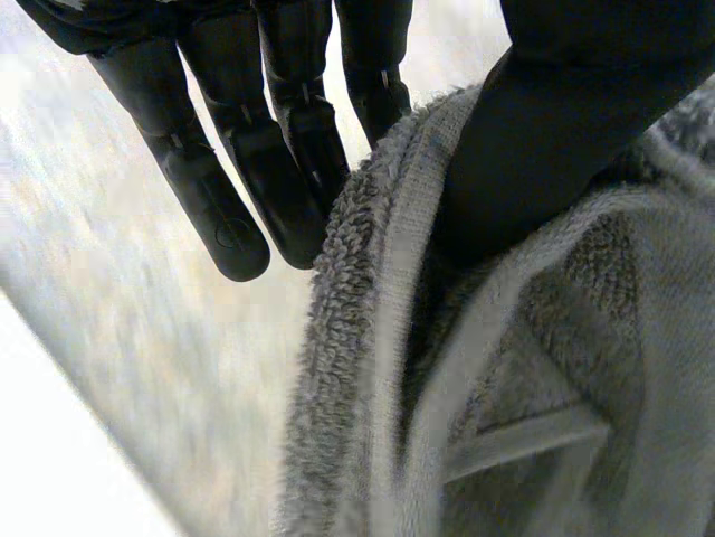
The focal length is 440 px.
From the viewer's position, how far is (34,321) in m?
0.451

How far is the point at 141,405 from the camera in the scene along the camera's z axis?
1.436 ft

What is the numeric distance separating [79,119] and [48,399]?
31.2cm

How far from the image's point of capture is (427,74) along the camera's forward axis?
0.524m

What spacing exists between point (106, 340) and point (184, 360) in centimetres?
8.5

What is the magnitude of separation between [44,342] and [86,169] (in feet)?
0.635

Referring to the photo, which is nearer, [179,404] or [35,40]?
[179,404]

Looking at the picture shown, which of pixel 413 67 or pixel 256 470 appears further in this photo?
pixel 413 67

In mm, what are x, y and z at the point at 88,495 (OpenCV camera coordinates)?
(-246, 203, 396)

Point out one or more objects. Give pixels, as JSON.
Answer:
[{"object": "grey towel", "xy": [503, 370]}]

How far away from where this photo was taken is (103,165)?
49.0 cm

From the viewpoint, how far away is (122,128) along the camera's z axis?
50.0 cm

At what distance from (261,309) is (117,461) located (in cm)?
19.5

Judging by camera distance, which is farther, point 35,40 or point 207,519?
point 35,40

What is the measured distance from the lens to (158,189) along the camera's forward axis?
486mm

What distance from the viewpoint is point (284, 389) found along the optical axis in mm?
444

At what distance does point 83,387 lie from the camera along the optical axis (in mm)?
438

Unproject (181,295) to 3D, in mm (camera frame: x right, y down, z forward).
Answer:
(-187, 25, 461)
